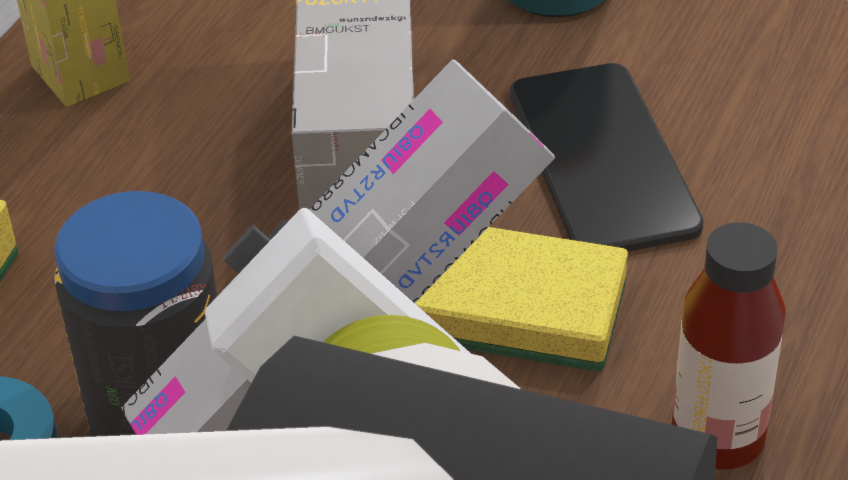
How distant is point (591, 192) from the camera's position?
0.99 metres

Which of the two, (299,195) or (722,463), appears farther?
(299,195)

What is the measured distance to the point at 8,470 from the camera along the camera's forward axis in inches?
14.63

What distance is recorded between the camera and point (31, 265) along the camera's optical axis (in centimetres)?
97.3

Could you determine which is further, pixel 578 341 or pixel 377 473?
pixel 578 341

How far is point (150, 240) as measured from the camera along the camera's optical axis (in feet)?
2.65

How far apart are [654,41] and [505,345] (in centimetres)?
26.8

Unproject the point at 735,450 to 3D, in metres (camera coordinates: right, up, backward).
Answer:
(0.143, -0.097, -0.853)

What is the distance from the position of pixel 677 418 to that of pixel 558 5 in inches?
12.97

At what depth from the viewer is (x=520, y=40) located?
1.10 m

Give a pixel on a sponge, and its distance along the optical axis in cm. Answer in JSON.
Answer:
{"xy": [532, 298], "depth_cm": 91.1}

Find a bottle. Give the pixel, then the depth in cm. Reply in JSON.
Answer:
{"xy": [731, 344], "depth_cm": 80.3}

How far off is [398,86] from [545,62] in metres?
0.18

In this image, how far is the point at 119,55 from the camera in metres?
1.06

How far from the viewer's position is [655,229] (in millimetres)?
968

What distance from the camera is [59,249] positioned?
0.81 meters

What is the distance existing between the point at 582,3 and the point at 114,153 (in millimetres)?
291

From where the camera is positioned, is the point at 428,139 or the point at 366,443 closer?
the point at 366,443

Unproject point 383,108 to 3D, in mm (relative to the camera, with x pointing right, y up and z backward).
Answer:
(-20, 65, -914)
